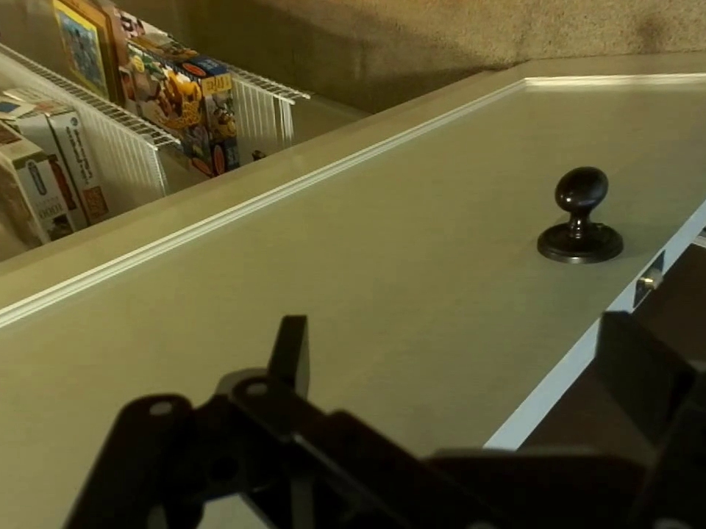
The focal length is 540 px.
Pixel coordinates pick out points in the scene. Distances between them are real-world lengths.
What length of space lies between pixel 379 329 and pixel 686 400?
0.337 meters

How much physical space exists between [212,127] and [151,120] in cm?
29.0

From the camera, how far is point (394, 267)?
0.539m

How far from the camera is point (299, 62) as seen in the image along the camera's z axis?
210.2 cm

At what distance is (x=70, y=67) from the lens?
1.742 m

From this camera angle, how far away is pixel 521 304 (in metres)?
0.407

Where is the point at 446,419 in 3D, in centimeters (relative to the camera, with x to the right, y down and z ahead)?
(5.5, 9.1, 31.5)

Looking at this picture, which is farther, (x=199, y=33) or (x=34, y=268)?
(x=199, y=33)

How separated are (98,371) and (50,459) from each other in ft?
0.324

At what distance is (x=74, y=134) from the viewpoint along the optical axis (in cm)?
106.7

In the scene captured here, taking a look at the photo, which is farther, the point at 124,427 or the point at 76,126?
the point at 76,126

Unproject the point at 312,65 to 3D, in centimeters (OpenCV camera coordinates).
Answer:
(-15.2, -75.8, 205.1)

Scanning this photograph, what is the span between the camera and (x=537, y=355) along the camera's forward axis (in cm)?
35.1

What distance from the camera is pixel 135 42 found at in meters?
1.288

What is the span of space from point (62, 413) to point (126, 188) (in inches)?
27.97

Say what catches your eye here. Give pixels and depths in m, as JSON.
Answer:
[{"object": "dark round knob", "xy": [580, 195], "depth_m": 0.451}]

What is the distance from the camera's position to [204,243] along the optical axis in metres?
0.682

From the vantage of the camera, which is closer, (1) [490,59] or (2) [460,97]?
(2) [460,97]
